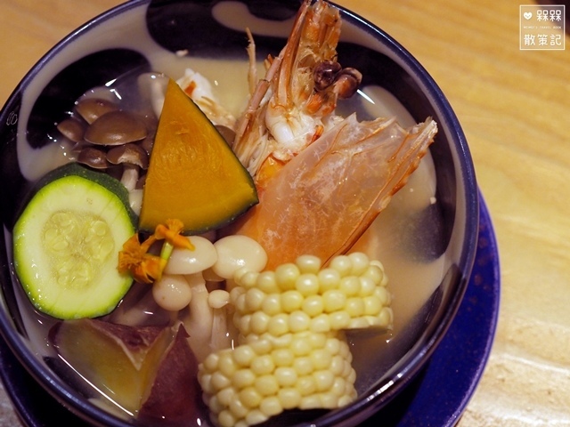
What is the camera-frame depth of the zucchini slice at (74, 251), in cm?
47.3
